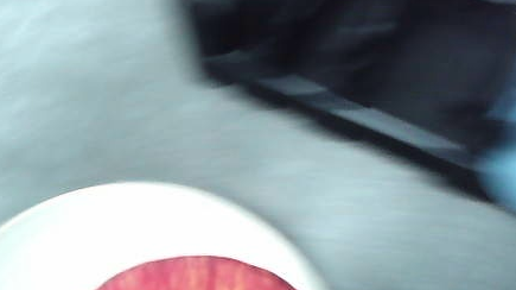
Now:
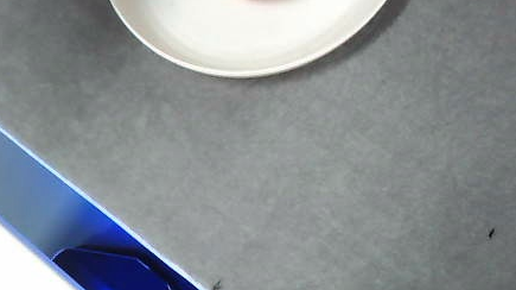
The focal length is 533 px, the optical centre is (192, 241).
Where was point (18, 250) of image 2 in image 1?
out of view
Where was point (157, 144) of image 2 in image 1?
out of view
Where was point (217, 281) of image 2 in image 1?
out of view
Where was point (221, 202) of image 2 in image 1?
out of view
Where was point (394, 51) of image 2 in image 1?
out of view
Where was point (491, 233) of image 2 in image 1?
out of view
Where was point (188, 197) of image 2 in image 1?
out of view
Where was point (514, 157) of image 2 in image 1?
out of view
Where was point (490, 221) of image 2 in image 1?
out of view
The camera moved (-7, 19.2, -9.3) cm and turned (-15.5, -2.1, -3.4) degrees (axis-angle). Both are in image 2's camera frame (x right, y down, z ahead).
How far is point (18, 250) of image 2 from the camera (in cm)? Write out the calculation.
Same point in image 1: out of view, so can't triangulate
Depth ≈ 36.4 cm
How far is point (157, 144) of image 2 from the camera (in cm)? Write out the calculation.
Same point in image 1: out of view, so can't triangulate
Depth ≈ 35.6 cm
